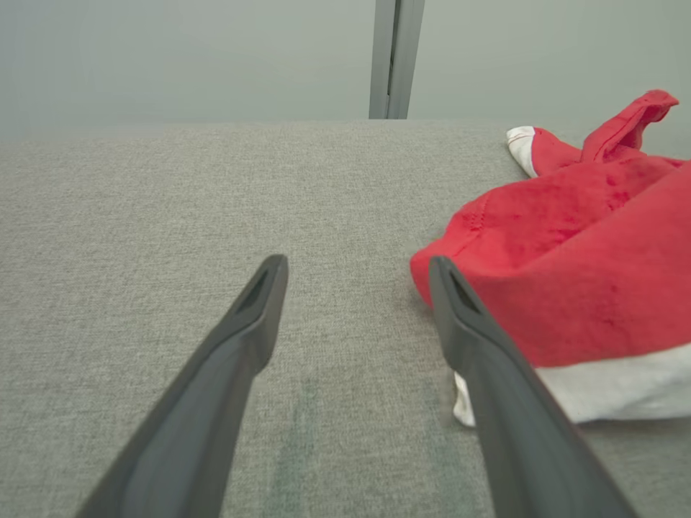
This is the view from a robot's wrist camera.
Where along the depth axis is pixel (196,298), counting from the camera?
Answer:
16.9 cm
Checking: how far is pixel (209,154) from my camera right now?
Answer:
27.3 cm
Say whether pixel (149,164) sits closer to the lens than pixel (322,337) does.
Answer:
nope
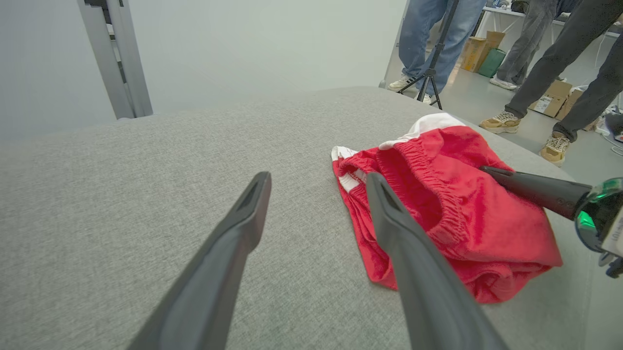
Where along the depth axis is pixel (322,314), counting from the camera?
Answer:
13.9 cm
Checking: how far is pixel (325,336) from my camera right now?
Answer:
13.0 cm
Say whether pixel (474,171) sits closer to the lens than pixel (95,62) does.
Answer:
yep
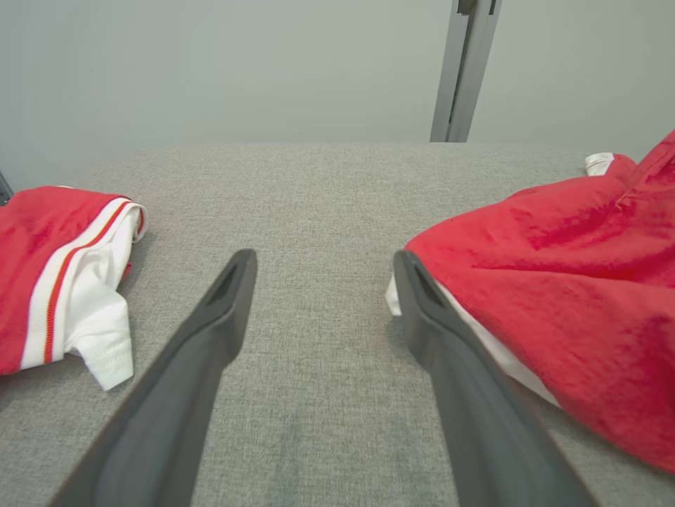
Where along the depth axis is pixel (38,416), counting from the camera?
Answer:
15.2 cm
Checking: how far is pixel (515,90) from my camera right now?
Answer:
62.3 cm
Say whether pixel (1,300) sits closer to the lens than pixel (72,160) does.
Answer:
yep
